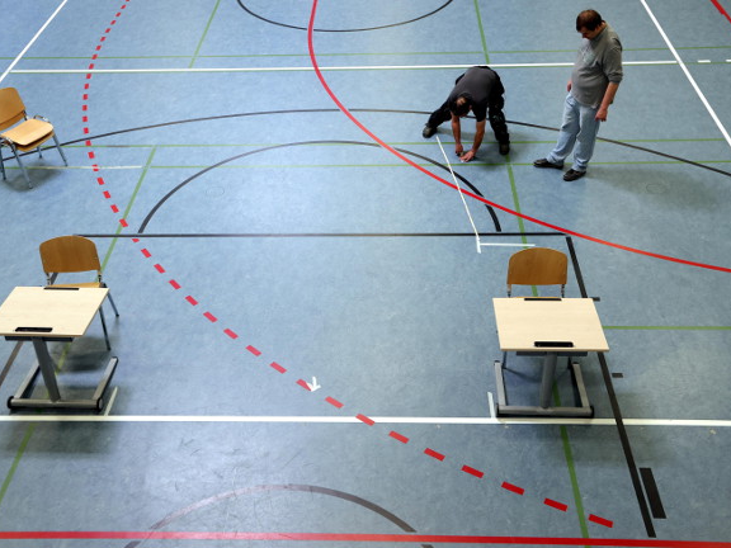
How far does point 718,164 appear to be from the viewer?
836 centimetres

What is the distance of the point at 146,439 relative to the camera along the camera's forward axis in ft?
19.2

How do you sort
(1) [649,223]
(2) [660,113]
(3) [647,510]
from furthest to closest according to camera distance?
1. (2) [660,113]
2. (1) [649,223]
3. (3) [647,510]

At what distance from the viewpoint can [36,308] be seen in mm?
5899

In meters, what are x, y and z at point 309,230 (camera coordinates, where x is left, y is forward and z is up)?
(0.59, 7.73, 0.46)

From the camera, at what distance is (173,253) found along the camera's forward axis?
294 inches

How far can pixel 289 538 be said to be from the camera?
206 inches

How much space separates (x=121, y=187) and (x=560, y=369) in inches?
201

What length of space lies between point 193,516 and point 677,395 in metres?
3.93

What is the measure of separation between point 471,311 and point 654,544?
250 cm

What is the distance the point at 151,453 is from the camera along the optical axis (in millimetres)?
5749

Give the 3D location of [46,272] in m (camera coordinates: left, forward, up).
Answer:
(2.85, 6.59, 0.02)

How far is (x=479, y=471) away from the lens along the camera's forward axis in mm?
5579

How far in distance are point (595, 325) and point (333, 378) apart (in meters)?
2.17

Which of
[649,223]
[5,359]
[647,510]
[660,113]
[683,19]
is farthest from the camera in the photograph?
[683,19]

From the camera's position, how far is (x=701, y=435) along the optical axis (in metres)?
5.77

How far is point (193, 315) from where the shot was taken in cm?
686

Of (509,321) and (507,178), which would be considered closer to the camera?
(509,321)

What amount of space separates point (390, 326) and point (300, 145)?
3096 mm

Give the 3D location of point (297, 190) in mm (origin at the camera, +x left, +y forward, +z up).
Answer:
(753, 8211, 922)

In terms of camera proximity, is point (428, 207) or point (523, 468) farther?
point (428, 207)

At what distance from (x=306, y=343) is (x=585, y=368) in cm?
241

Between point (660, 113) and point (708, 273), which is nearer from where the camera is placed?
point (708, 273)
